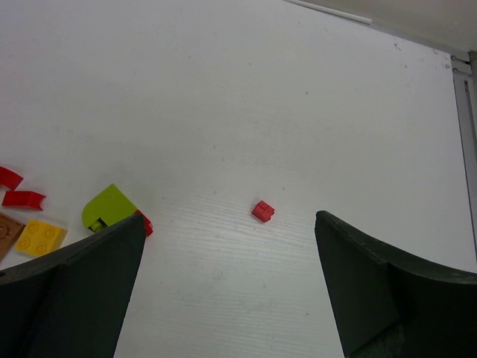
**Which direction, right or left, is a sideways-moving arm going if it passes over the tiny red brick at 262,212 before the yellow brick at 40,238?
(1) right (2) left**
(2)

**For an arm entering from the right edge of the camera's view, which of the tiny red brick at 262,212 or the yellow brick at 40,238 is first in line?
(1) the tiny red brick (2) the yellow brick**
(1)

